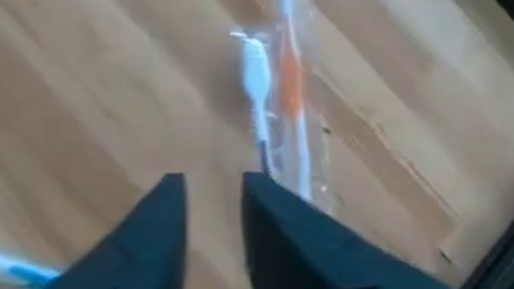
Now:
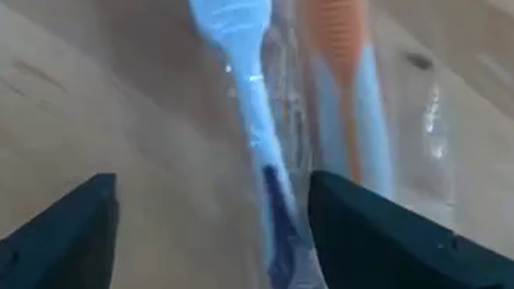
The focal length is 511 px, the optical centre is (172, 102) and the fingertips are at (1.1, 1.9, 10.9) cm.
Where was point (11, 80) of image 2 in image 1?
[175, 95]
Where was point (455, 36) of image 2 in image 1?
[341, 124]
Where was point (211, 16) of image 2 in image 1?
[249, 87]
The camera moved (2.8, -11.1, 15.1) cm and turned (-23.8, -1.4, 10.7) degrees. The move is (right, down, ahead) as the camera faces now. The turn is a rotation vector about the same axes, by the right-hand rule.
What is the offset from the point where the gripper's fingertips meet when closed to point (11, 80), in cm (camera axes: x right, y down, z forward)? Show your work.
In image 1: (175, 95)
Lens distortion: small
With the camera's turn undone = (175, 95) rotated by (23.8, 1.4, -10.7) degrees = (166, -132)
Parallax in y = -132 - 80 = -212 px
Pixels from centre = -132 - 102 = -234 px
Depth = (focal length * move down - pixels from centre * move ahead) / parallax = (511 * (-11.1) - (-234) * 15.1) / (-212) = (-5672.1 - (-3533.4)) / (-212) = -2138.7 / (-212) = 10.1 cm
Right of the camera = (x - centre x) * depth / focal length = (11 - 172) * 10.1 / 511 = -3.2 cm
Down from the camera = (y - centre y) * depth / focal length = (80 - 102) * 10.1 / 511 = -0.4 cm
From the fingertips = (right, down, depth) - fingertips = (-3.2, -0.4, 10.1) - (1.1, 1.9, 10.9) = (-4.3, -2.3, -0.8) cm
Would the fingertips close on that exact spot? no
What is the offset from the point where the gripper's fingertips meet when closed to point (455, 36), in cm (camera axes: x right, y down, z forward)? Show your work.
In image 1: (341, 124)
Lens distortion: small
With the camera's turn undone = (341, 124) rotated by (23.8, 1.4, -10.7) degrees = (350, -135)
Parallax in y = -135 - 36 = -171 px
Pixels from centre = -135 - 102 = -237 px
Depth = (focal length * move down - pixels from centre * move ahead) / parallax = (511 * (-11.1) - (-237) * 15.1) / (-171) = (-5672.1 - (-3578.7)) / (-171) = -2093.4 / (-171) = 12.2 cm
Right of the camera = (x - centre x) * depth / focal length = (455 - 172) * 12.2 / 511 = 6.8 cm
Down from the camera = (y - centre y) * depth / focal length = (36 - 102) * 12.2 / 511 = -1.6 cm
From the fingertips = (right, down, depth) - fingertips = (6.8, -1.6, 12.2) - (1.1, 1.9, 10.9) = (5.7, -3.5, 1.3) cm
Would the fingertips close on that exact spot? no
